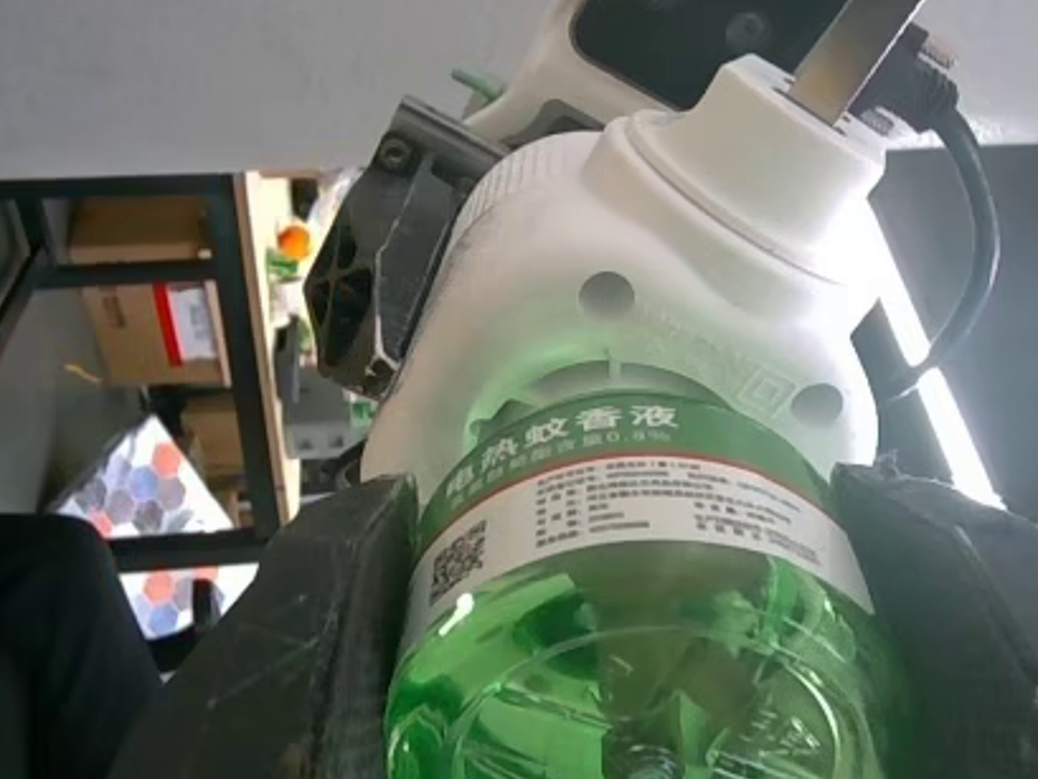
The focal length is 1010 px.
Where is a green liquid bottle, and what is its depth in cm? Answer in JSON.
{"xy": [648, 683], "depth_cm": 7.8}
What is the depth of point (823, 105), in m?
0.100
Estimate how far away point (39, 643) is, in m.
0.916
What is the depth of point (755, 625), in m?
0.074
